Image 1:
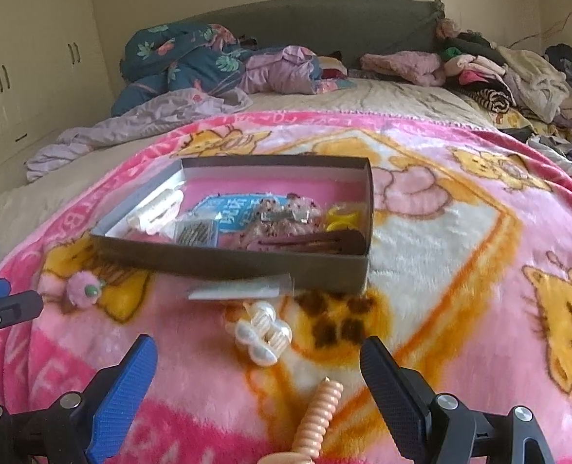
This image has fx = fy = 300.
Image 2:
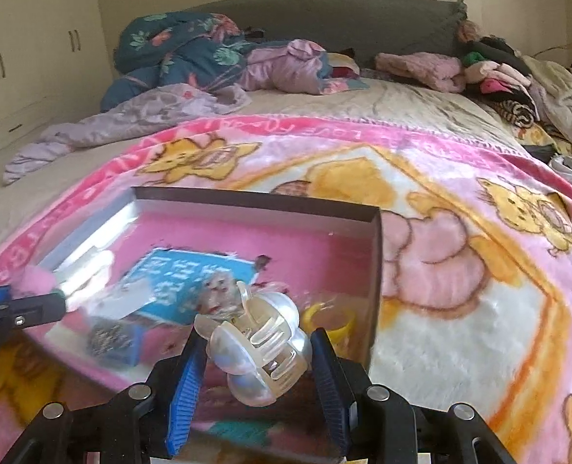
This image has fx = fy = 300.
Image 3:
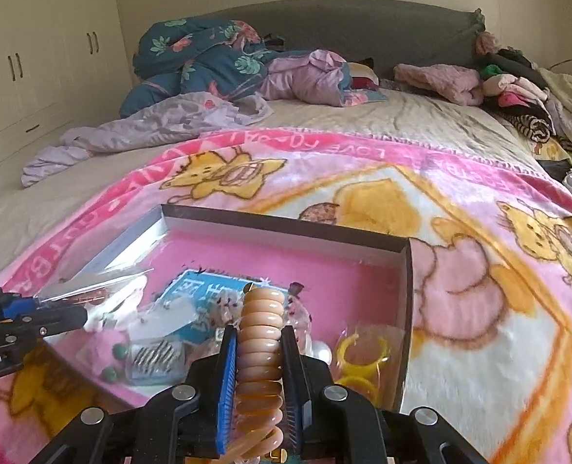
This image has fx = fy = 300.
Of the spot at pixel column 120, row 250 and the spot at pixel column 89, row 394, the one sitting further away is the spot at pixel column 120, row 250.
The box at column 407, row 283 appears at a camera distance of 235 mm.
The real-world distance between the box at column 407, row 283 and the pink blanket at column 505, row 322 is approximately 118 mm.
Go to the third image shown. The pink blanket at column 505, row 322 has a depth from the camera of 222 mm.
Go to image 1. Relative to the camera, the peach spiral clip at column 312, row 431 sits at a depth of 151 mm.
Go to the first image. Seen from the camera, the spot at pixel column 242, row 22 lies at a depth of 1779 mm.
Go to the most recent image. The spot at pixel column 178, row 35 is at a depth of 1119 mm.
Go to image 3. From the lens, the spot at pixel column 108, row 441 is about 48 mm away.
